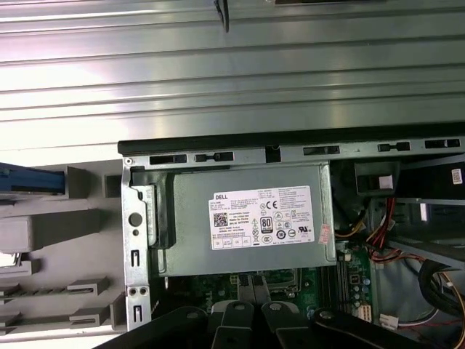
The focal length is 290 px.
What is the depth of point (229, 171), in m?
0.216
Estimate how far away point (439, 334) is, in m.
0.364
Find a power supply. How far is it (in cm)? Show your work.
Pixel: (254, 219)
Edges: (174, 224), (330, 214)
Span in the image = √((330 - 174)² + (224 - 214)²) = 156 px
Physical span ≈ 11.8 cm
Depth = focal length · physical span / span in the image = 290 · 11.8 / 156 = 21.9 cm
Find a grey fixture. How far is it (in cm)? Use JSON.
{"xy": [59, 233], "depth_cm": 27.0}
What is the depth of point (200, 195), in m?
0.215
